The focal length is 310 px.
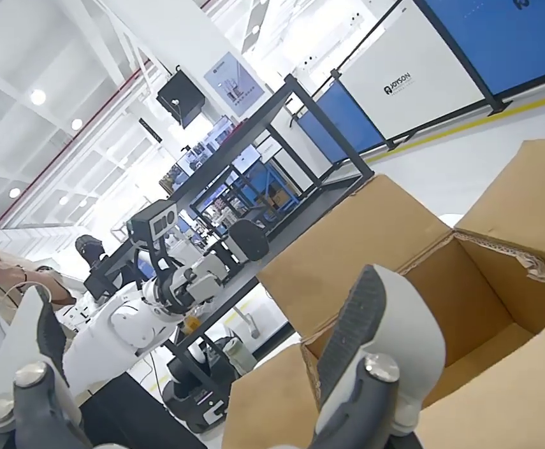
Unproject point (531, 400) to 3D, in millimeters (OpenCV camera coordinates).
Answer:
(161, 109, 205)

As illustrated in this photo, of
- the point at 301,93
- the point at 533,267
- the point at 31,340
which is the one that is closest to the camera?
the point at 31,340

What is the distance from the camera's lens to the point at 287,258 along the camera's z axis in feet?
1.680

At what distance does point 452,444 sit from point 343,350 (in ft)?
0.626

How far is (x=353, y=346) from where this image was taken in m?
0.089

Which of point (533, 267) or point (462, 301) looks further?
point (462, 301)

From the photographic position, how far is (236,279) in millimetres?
1031

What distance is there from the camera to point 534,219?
322 millimetres

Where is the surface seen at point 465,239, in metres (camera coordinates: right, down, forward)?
(0.214, 0.020, 0.389)

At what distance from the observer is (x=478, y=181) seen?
6.707ft

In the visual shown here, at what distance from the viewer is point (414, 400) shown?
0.278ft

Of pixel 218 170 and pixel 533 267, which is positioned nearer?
pixel 533 267

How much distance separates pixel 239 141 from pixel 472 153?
2.043 meters

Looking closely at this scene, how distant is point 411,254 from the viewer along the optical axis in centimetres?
43.6

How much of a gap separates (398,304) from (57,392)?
9.3 cm

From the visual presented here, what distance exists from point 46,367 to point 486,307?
48.7 cm

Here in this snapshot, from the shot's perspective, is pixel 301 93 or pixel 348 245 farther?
pixel 301 93

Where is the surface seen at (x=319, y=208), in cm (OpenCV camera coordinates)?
(13.5, -3.6, 99.2)

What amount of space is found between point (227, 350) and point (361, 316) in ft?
3.704

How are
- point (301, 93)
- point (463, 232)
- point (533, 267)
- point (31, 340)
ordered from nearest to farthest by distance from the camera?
point (31, 340)
point (533, 267)
point (463, 232)
point (301, 93)

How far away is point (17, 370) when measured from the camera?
0.222ft

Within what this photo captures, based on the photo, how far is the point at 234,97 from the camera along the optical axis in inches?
150.48

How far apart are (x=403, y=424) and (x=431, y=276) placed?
0.376 meters
